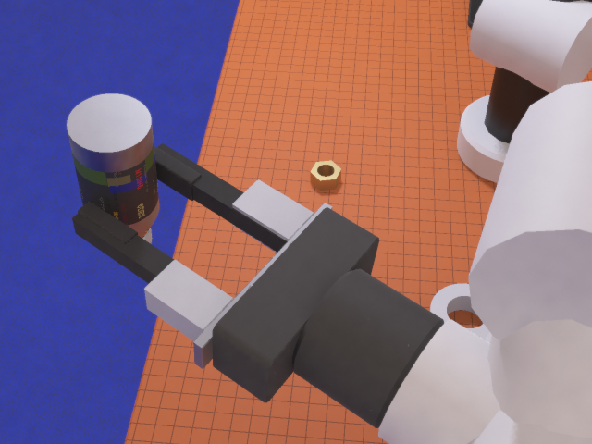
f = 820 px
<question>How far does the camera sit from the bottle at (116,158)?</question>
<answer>Its depth is about 413 millimetres.</answer>
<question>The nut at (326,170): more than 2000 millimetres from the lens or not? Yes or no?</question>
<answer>No.</answer>
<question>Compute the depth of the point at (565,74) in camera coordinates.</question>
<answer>Close to 671 millimetres.</answer>
